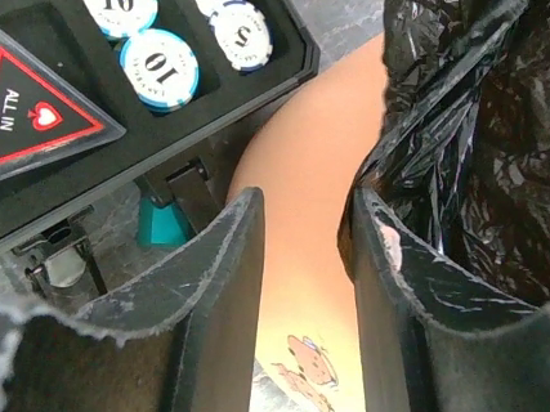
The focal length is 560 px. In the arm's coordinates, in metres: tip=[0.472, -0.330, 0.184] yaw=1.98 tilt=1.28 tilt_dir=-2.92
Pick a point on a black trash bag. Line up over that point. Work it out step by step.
Black trash bag: pixel (548, 161)
Going straight down, the gripper lands at: (164, 251)
Gap right in the image ≈ 0.035 m
Gap up in the image ≈ 0.003 m
Image right, in the arm's axes = (cos(yaw), sin(yaw)) = (cos(1.98), sin(1.98)) = (-0.398, 0.917)
Image up, in the arm's axes = (-sin(yaw), cos(yaw)) = (-0.917, -0.398)
Move = gap right × image right + gap up × image up = 0.035 × (-0.398, 0.917) + 0.003 × (-0.917, -0.398) = (-0.017, 0.031) m
Goal = tip + move = (0.472, -0.330) + (-0.017, 0.031) = (0.455, -0.299) m
Distance to move = √((-0.017)² + 0.031²) = 0.035 m
Lined up already (within 0.02 m)? 0.035 ≥ 0.02, so no
